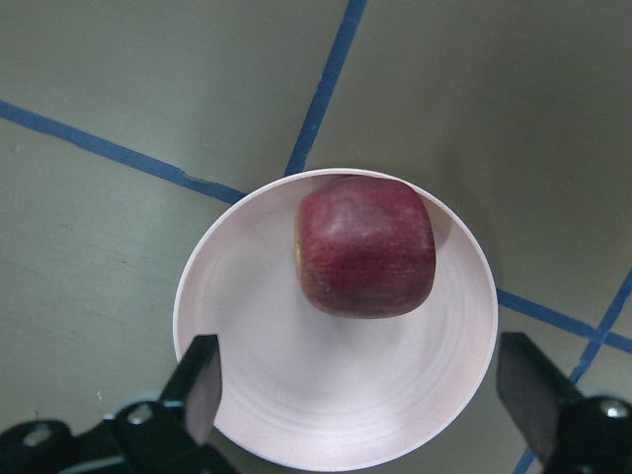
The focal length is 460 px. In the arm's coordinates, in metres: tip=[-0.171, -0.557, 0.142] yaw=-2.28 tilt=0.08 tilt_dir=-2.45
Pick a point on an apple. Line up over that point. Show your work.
Apple: at (365, 248)
Going straight down, the gripper lands at: (340, 286)
Offset right in the picture ~ 0.011 m
Offset up in the picture ~ 0.020 m
Picture right, in the arm's axes = (cos(yaw), sin(yaw)) = (cos(-2.28), sin(-2.28)) = (-0.651, -0.759)
Picture up, in the arm's axes = (-sin(yaw), cos(yaw)) = (0.759, -0.651)
Move = offset right * picture right + offset up * picture up = 0.011 * (-0.651, -0.759) + 0.020 * (0.759, -0.651) = (0.008, -0.021) m
New position = tip + move = (-0.171, -0.557) + (0.008, -0.021) = (-0.163, -0.578) m
Length of the move = sqrt(0.008**2 + (-0.021)**2) = 0.022 m
Already lined up (within 0.02 m)? 0.022 >= 0.02, so no
